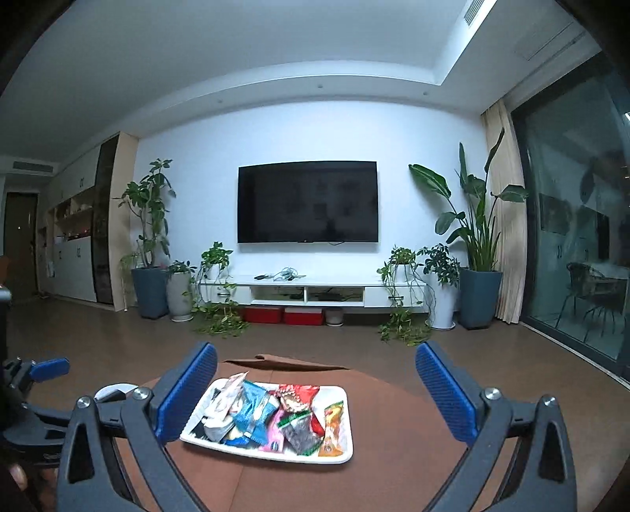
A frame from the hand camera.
1. What's the range from the camera to the point at (x=520, y=301)? Tell me briefly.
Somewhere near 5.0 ft.
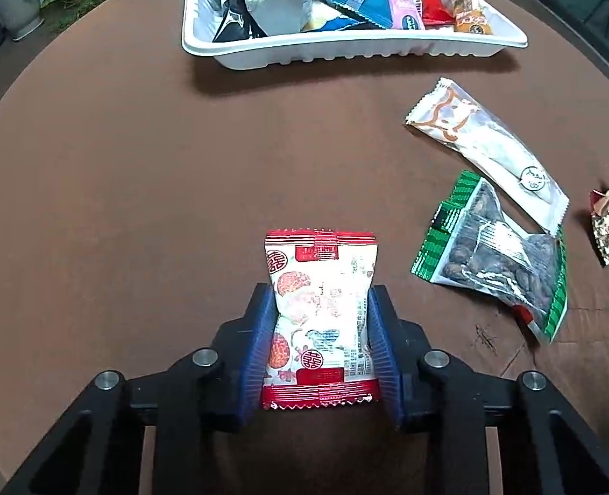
2. What's the range from the camera to the point at (x=77, y=9)? Tell me briefly.
Somewhere near 3.3 ft.
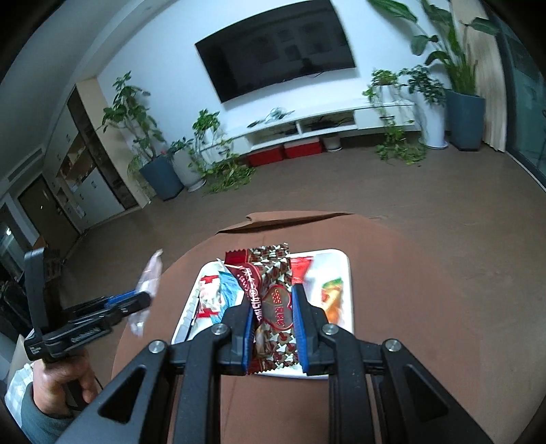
3. What's the range from the camera to the point at (x=219, y=126)? Tell me briefly.
Somewhere near 5.6 ft.
